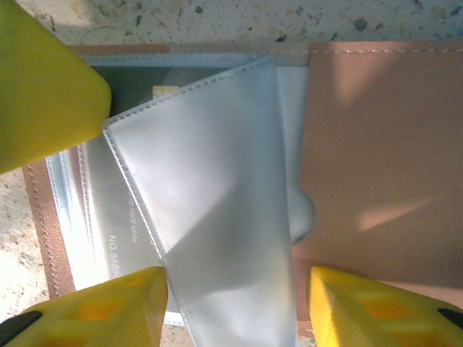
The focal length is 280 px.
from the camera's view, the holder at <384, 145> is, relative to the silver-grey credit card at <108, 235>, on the right.
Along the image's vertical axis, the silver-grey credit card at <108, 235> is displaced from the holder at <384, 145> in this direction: down.
